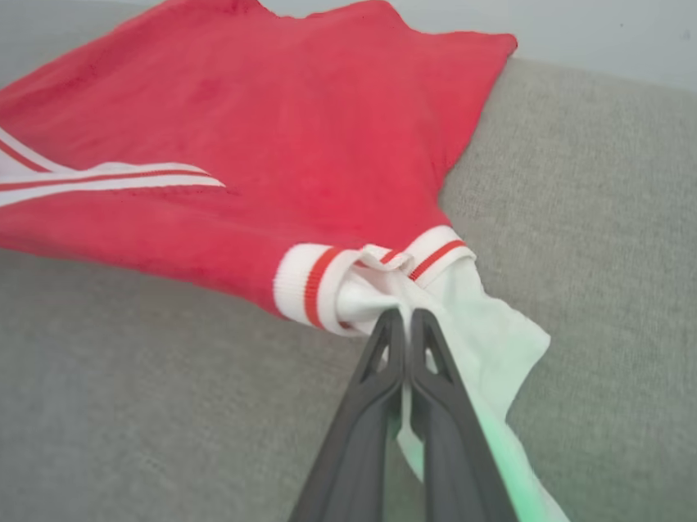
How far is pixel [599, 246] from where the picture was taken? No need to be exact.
18 cm.

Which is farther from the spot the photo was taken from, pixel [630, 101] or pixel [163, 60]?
Pixel [163, 60].

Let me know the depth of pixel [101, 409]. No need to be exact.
19 cm.

